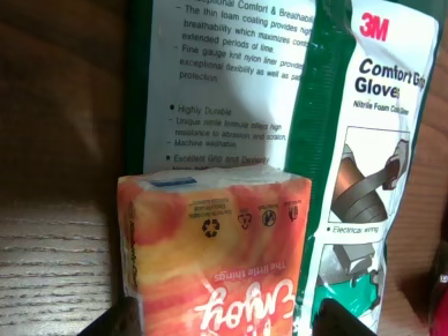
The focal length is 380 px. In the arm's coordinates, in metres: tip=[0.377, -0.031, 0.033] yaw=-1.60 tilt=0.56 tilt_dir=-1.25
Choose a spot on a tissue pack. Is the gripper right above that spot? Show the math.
Tissue pack: at (213, 290)
Going straight down, the gripper lands at: (220, 319)
Gap right in the image ≈ -0.002 m
Gap up in the image ≈ 0.009 m
Image right, in the arm's axes = (cos(yaw), sin(yaw)) = (cos(-1.60), sin(-1.60)) = (-0.029, -1.000)
Image up, in the arm's axes = (-sin(yaw), cos(yaw)) = (1.000, -0.029)
Move = gap right · image right + gap up · image up = -0.002 · (-0.029, -1.000) + 0.009 · (1.000, -0.029) = (0.009, 0.002) m
New position = tip + move = (0.377, -0.031) + (0.009, 0.002) = (0.386, -0.029) m
Distance to move = √(0.009² + 0.002²) = 0.009 m
Lined up (within 0.02 m)? 0.009 < 0.02, so yes
